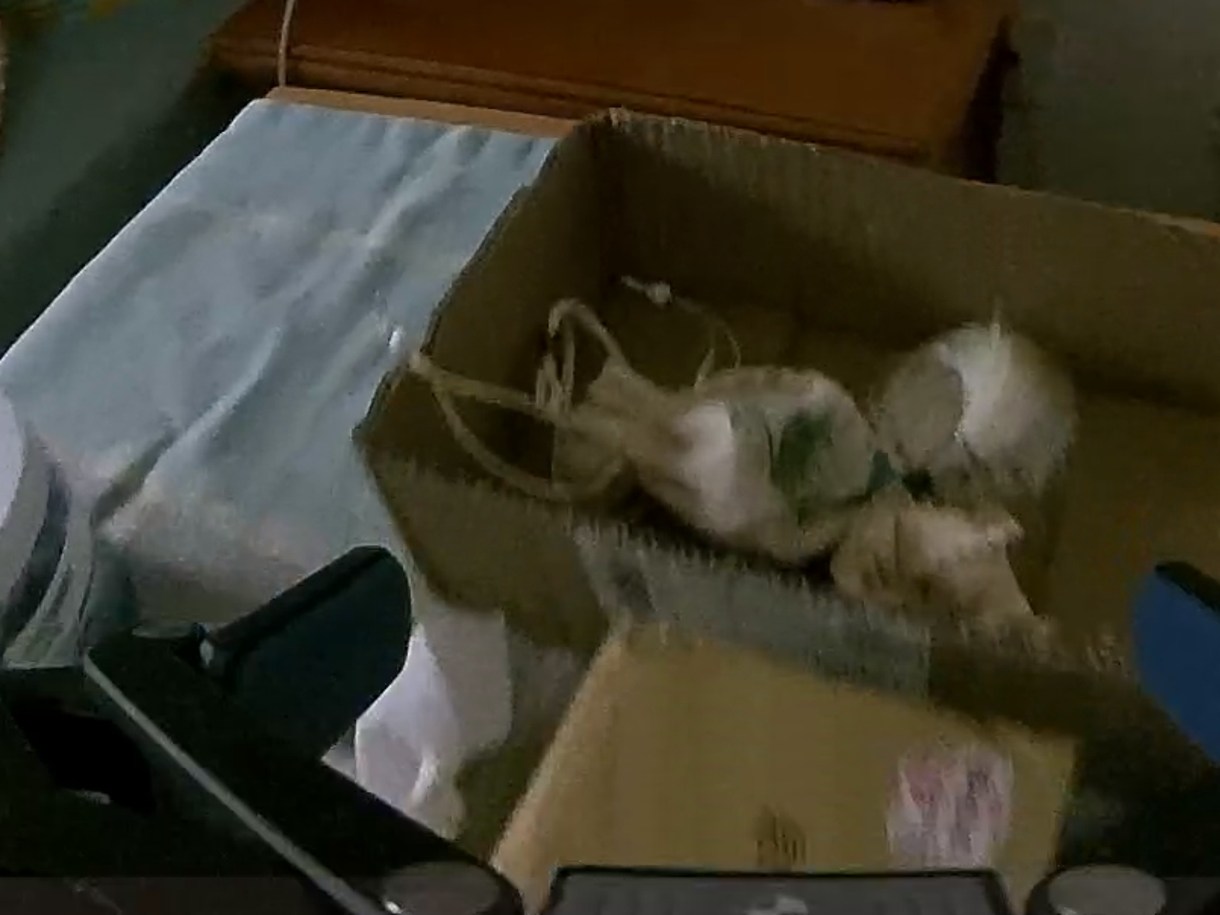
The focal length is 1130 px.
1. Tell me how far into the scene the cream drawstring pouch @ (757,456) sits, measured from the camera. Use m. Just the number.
0.256
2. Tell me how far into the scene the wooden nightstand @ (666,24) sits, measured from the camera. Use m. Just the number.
0.629
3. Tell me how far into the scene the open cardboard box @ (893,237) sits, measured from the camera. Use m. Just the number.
0.314
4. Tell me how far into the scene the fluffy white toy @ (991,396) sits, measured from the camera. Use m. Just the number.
0.288
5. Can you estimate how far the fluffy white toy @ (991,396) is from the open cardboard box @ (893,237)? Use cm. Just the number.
5.5
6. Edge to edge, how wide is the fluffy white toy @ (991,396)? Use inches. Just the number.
2.3
